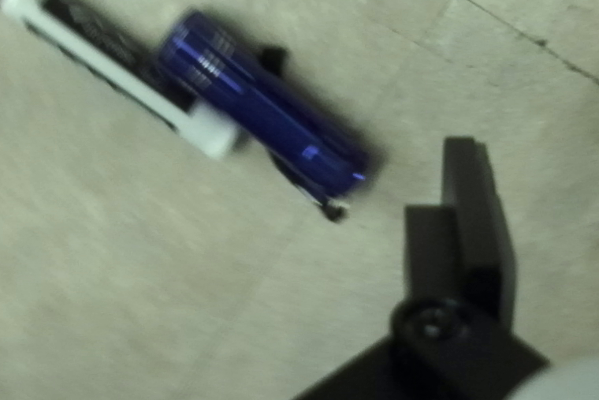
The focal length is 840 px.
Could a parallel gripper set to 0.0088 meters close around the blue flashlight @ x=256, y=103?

no

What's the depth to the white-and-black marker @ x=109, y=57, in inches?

12 inches

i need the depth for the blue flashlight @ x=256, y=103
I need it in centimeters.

30 centimeters

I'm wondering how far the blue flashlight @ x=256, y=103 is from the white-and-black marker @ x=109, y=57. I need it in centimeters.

5 centimeters

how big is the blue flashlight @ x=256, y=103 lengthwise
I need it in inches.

3 inches

